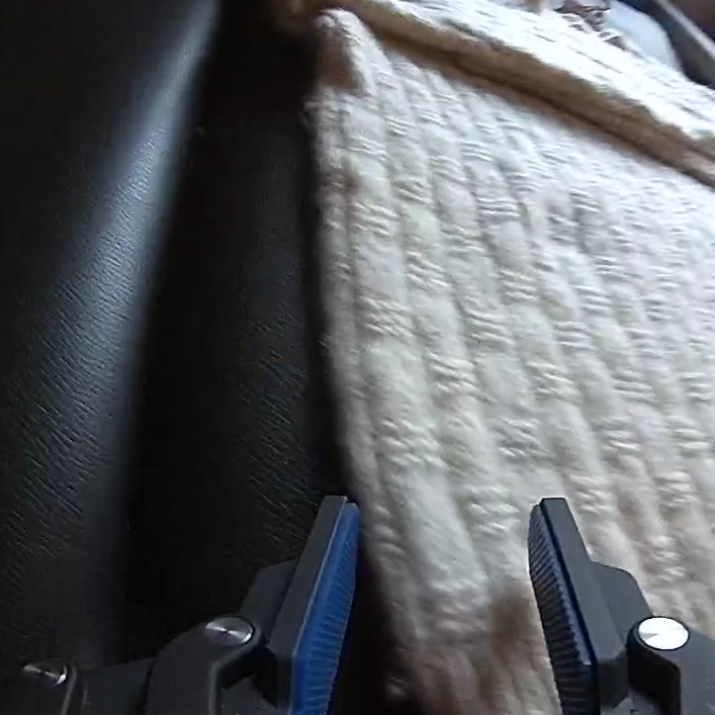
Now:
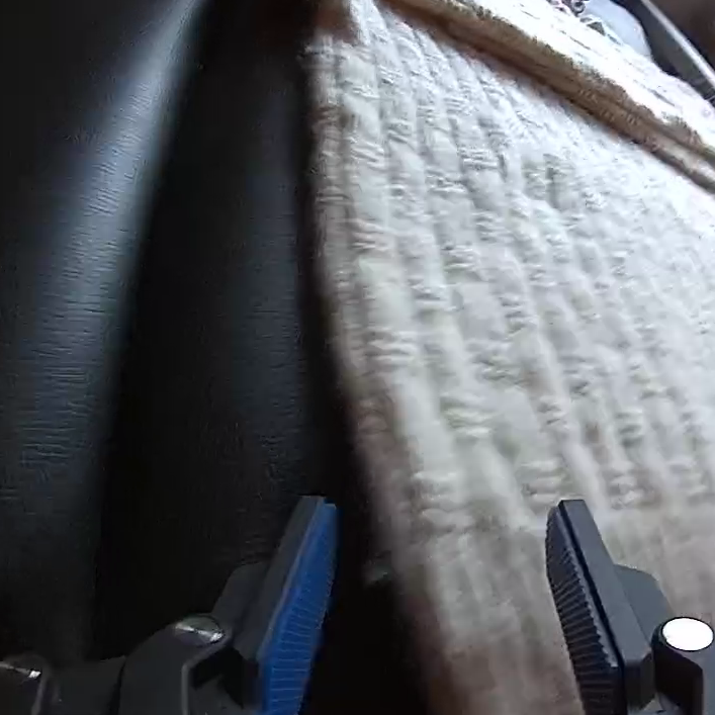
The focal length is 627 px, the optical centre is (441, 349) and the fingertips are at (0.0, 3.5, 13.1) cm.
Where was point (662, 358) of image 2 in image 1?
[706, 409]
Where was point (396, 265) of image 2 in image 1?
[410, 344]
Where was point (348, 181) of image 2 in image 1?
[355, 254]
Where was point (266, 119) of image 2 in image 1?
[270, 188]
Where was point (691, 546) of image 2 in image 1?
out of view
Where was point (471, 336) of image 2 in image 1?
[502, 412]
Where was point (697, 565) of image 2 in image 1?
out of view
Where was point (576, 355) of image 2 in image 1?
[612, 422]
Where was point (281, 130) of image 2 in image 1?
[286, 200]
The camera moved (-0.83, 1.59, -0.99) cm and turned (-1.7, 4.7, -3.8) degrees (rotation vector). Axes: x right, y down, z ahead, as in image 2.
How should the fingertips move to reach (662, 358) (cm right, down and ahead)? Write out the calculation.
Match in image 1: (706, 409)
Lens distortion: too large to triangulate
Depth by eye ≈ 22.3 cm
Right of the camera ≈ 8.2 cm
Down from the camera ≈ 0.3 cm
From the fingertips = (right, down, depth) - fingertips = (8.2, 0.3, 22.3) - (0.0, 3.5, 13.1) = (8.2, -3.2, 9.2) cm
Between the fingers? no
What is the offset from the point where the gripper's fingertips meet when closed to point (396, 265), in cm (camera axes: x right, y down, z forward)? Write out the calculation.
Match in image 1: (410, 344)
Lens distortion: small
Corrected for the turn = (410, 344) rotated by (1.7, -4.7, 3.8) degrees = (359, 322)
Parallax in y = 322 - 265 = 57 px
Pixels from centre = 322 - 349 = -27 px
Depth = (focal length · move down - pixels from centre · move ahead) / parallax = (627 · 1.59 - (-27) · (-0.99)) / 57 = (996.93 - 26.73) / 57 = 970.2 / 57 = 17.0 cm
Right of the camera = (x - centre x) · depth / focal length = (396 - 441) · 17.0 / 627 = -1.2 cm
Down from the camera = (y - centre y) · depth / focal length = (265 - 349) · 17.0 / 627 = -2.3 cm
From the fingertips = (right, down, depth) - fingertips = (-1.2, -2.3, 17.0) - (0.0, 3.5, 13.1) = (-1.2, -5.8, 3.9) cm
Between the fingers? no
